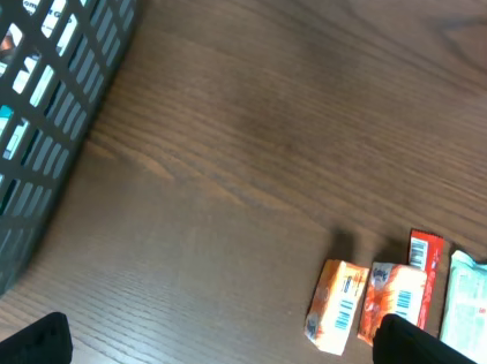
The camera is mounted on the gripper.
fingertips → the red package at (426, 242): 332 mm.
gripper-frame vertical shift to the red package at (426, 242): Down: 121 mm.
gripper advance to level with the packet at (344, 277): 179 mm.
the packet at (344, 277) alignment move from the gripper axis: Right: 103 mm and down: 119 mm.
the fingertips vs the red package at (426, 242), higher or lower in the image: Lower.
